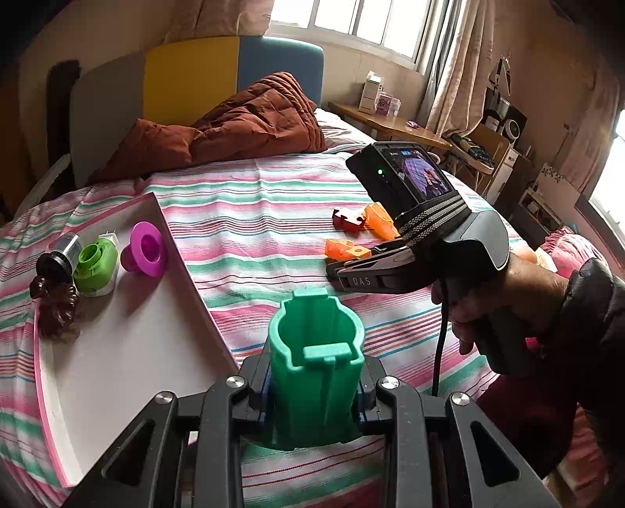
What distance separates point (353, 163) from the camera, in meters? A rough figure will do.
Depth: 0.15 m.

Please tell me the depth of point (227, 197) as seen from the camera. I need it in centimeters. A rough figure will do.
It's about 33 cm away.

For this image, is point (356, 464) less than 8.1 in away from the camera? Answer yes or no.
yes

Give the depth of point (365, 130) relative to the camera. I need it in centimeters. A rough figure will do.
Maybe 95 cm.

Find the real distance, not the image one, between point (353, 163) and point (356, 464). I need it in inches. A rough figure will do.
That's roughly 9 in.

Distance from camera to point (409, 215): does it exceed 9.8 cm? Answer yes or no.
yes

